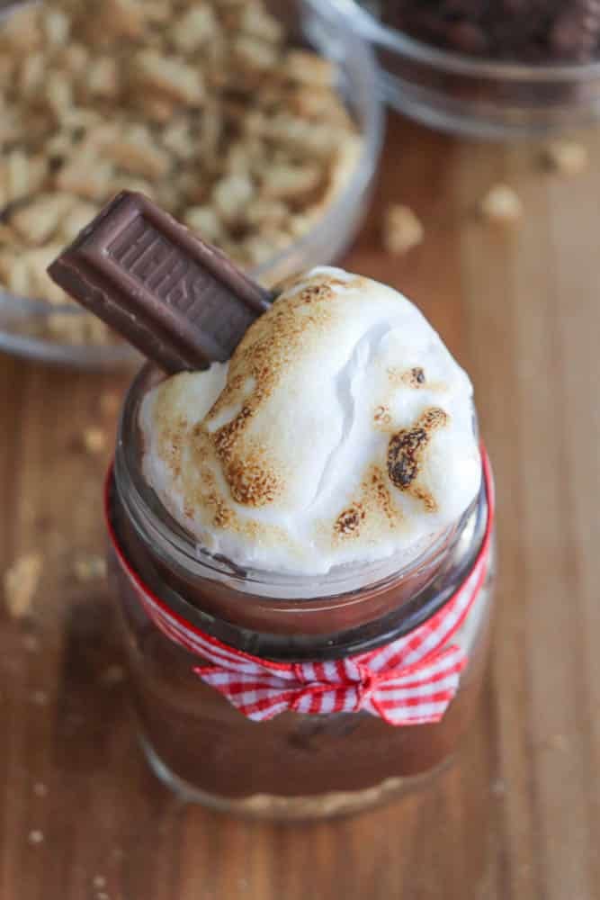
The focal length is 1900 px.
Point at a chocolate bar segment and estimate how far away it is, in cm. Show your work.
Location: (159, 285)
Endpoints: (78, 237), (242, 336)
Span in pixels = sqrt((242 - 78)^2 + (336 - 237)^2) = 192 px
True span ≈ 3.5 cm
Distance = focal length * true span / span in pixels = 1900 * 3.5 / 192 = 34.6 cm
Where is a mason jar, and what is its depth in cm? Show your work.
Location: (293, 658)
Endpoints: (120, 611), (473, 705)
Span in pixels = sqrt((473 - 120)^2 + (705 - 611)^2) = 365 px
True span ≈ 7.2 cm
Distance = focal length * true span / span in pixels = 1900 * 7.2 / 365 = 37.5 cm
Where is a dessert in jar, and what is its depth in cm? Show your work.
Location: (289, 525)
Endpoints: (145, 201), (356, 808)
Span in pixels = sqrt((356 - 145)^2 + (808 - 201)^2) = 643 px
True span ≈ 11.9 cm
Distance = focal length * true span / span in pixels = 1900 * 11.9 / 643 = 35.2 cm
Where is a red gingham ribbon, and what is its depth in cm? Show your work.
Location: (342, 681)
Endpoints: (193, 670), (463, 654)
Span in pixels = sqrt((463 - 193)^2 + (670 - 654)^2) = 270 px
True span ≈ 5.3 cm
Distance = focal length * true span / span in pixels = 1900 * 5.3 / 270 = 37.3 cm
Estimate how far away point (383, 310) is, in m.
0.351
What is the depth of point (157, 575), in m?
0.369
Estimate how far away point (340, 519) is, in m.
0.337
